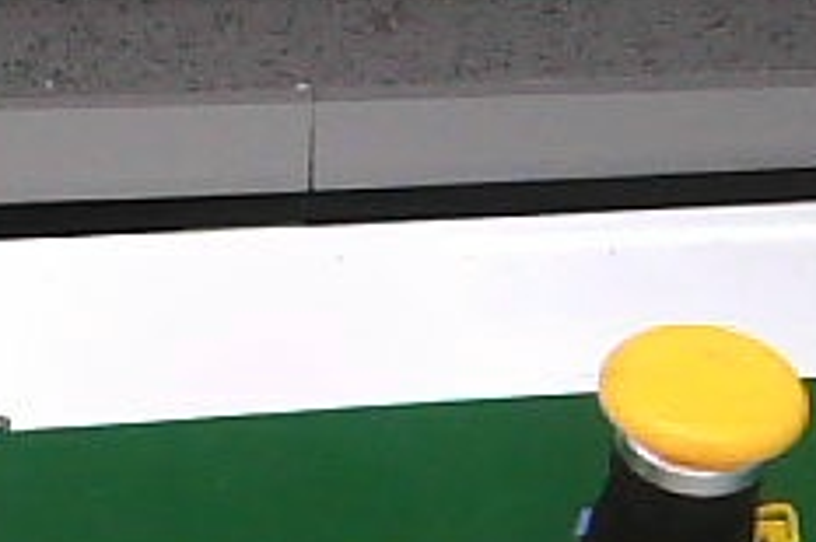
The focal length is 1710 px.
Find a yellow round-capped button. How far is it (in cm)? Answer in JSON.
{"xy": [709, 400], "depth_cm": 32.1}
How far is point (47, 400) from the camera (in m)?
0.54
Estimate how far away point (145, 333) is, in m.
0.56
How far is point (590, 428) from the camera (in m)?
0.42
